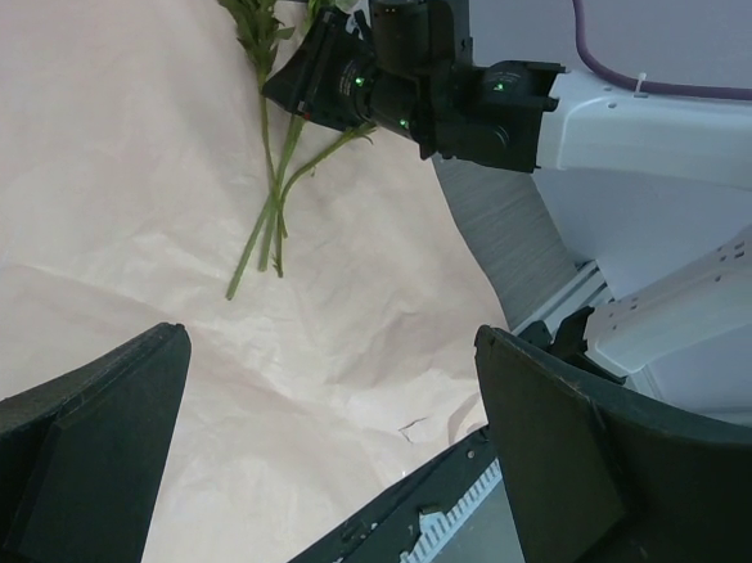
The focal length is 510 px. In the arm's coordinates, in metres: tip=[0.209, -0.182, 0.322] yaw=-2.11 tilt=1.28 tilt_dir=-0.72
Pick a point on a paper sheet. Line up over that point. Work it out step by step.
Paper sheet: pixel (99, 176)
Spot straight below the gripper: (124, 405)
Offset right in the picture: about -0.046 m
Offset up in the picture: about 0.187 m
Picture right, in the arm's axes = (cos(yaw), sin(yaw)) = (cos(-2.11), sin(-2.11)) = (-0.513, -0.858)
Picture up, in the arm's axes = (-sin(yaw), cos(yaw)) = (0.858, -0.513)
Move = offset right * picture right + offset up * picture up = -0.046 * (-0.513, -0.858) + 0.187 * (0.858, -0.513) = (0.184, -0.056) m
New position = tip + move = (0.209, -0.182) + (0.184, -0.056) = (0.393, -0.238) m
Length of the move = sqrt(0.184^2 + (-0.056)^2) = 0.192 m
Lined up before the move (within 0.02 m)? 0.192 >= 0.02, so no
